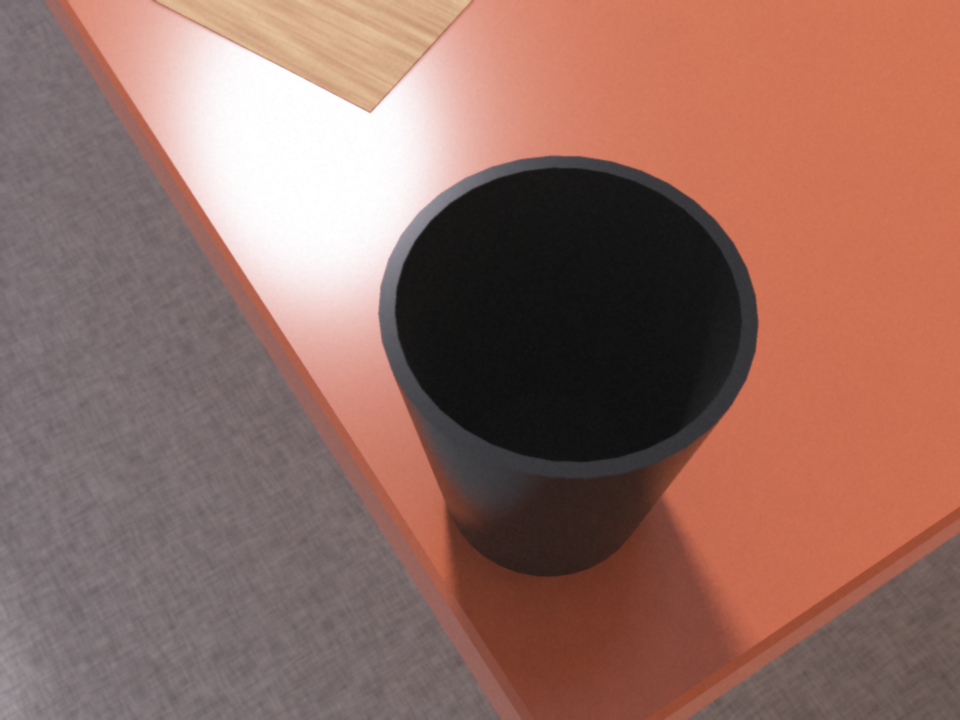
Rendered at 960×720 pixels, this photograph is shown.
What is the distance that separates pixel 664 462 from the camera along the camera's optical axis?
0.207m

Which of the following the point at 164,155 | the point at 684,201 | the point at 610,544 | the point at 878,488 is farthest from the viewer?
the point at 164,155

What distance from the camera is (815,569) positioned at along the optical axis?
277 millimetres

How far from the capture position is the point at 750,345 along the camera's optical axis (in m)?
0.216

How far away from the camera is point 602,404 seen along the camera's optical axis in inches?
11.41

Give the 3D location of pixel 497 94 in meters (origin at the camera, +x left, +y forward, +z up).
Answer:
(-0.005, 0.347, 0.076)

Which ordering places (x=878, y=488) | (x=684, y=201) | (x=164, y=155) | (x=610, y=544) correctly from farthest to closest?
(x=164, y=155)
(x=878, y=488)
(x=610, y=544)
(x=684, y=201)

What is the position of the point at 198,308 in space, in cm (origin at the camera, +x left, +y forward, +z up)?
(25.5, 109.5, 4.7)

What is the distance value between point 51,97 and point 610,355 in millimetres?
1081

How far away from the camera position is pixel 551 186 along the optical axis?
239mm

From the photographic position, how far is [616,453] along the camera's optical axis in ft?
0.942

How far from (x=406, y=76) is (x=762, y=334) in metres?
0.127

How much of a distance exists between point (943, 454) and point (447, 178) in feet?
0.481

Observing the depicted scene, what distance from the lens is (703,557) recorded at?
0.279m

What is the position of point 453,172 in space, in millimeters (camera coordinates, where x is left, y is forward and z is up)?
(7, 333, 52)

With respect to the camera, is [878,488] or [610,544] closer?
[610,544]

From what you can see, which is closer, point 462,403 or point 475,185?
point 475,185

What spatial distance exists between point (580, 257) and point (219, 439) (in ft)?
2.683

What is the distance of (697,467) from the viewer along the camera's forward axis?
0.290 m

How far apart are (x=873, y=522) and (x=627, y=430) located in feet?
0.201

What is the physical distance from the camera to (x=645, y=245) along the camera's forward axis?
0.245 meters

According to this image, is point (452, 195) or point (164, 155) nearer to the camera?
point (452, 195)

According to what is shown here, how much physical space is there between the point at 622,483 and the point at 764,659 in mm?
97
